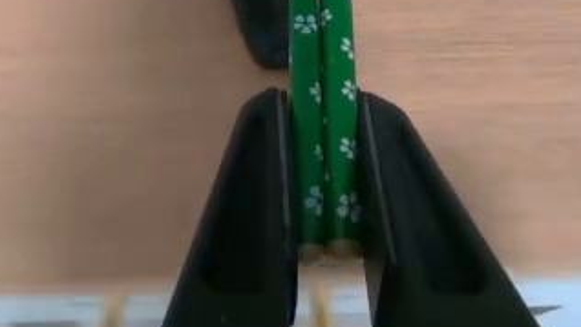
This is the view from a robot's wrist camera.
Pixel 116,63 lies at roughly 18 cm from the camera.
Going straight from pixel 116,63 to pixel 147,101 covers 2 cm.
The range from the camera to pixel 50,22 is 19 cm.
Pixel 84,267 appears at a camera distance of 16 cm.
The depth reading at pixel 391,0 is 18 cm.
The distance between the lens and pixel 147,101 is 18 cm.
